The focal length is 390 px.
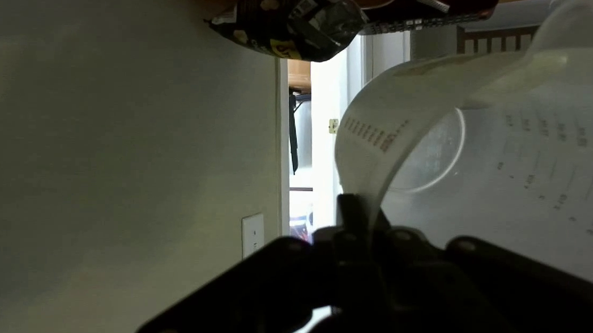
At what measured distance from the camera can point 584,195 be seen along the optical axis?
195 mm

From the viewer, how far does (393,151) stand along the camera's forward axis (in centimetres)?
14.6

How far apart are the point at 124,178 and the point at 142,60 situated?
0.423 ft

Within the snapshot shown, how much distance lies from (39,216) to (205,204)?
22.2 cm

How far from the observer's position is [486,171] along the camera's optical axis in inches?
9.16

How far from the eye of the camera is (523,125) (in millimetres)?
211

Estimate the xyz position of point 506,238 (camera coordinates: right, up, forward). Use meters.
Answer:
(0.115, -0.040, 0.218)

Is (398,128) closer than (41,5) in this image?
Yes

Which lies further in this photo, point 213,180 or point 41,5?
point 213,180

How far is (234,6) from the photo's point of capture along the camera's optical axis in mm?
464

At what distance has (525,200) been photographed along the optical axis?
21.5 cm

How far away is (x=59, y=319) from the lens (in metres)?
0.346

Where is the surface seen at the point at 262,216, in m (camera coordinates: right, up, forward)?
(-0.058, -0.085, 0.667)

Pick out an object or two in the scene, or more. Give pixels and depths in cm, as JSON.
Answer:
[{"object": "jar", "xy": [507, 187], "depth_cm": 22.3}]

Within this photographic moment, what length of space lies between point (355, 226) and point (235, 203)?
0.471 metres

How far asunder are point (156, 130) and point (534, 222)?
372mm

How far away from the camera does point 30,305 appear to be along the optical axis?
32.1 centimetres

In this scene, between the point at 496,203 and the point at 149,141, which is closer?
the point at 496,203
